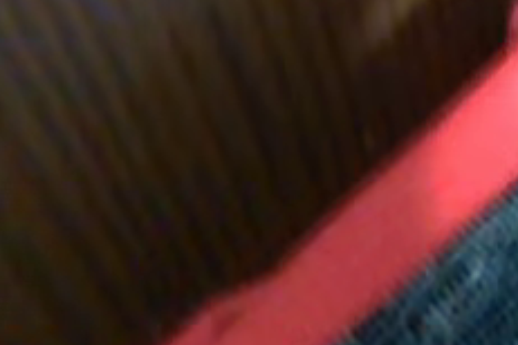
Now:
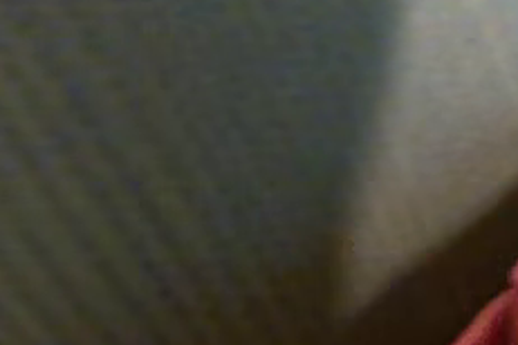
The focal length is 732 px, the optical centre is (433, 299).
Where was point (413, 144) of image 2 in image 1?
out of view
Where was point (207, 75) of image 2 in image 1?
out of view
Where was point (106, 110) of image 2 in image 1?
out of view
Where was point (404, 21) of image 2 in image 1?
out of view
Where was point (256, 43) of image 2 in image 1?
out of view
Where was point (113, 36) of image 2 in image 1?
out of view
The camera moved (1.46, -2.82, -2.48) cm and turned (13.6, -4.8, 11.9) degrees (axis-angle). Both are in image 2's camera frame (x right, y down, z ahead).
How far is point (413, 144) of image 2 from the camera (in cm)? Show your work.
Match in image 1: out of view, so can't triangulate
Estimated depth ≈ 12.9 cm
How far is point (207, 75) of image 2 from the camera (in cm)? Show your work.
Match in image 1: out of view, so can't triangulate
Estimated depth ≈ 10.1 cm
